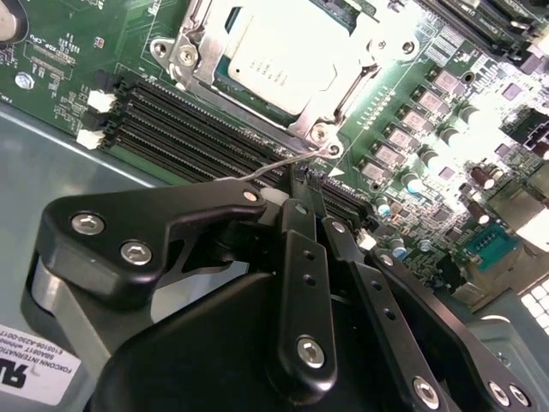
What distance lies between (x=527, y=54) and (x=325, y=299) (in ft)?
0.423

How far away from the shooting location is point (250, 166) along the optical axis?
17.8 centimetres

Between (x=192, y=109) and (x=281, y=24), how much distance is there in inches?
2.19

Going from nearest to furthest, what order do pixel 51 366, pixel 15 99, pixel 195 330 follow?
pixel 195 330 → pixel 51 366 → pixel 15 99

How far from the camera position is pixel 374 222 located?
17.7 centimetres

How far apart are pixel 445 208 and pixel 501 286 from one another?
0.051m

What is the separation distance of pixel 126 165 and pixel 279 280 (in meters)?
0.131

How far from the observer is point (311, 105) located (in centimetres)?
15.5

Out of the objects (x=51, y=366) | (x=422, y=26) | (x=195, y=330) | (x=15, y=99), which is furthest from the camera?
(x=15, y=99)

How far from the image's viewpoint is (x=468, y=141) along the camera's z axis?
168 mm

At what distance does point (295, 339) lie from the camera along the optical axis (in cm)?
6.6

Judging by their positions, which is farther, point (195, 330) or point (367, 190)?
point (367, 190)

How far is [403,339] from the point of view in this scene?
0.259ft

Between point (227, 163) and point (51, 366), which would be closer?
point (51, 366)

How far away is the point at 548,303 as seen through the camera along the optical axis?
16.0 cm

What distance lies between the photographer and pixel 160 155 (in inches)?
6.89

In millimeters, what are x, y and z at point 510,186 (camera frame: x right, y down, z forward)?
(125, -9, 177)

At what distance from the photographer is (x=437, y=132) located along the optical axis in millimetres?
167

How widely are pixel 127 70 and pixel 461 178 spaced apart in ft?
0.578

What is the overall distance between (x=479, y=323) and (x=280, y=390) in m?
0.158

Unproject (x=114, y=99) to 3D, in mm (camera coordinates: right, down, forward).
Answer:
(-71, -46, 150)

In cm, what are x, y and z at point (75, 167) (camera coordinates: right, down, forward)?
(-9.9, -1.8, 16.8)

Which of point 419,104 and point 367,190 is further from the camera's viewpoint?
point 367,190
